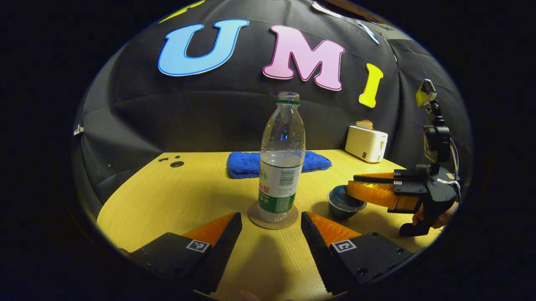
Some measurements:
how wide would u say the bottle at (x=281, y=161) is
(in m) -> ~0.054 metres
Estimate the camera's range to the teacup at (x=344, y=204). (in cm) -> ~18.1 centimetres
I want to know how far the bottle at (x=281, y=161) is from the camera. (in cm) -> ~15.6 centimetres
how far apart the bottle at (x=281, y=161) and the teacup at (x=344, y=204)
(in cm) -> ~14.2 centimetres
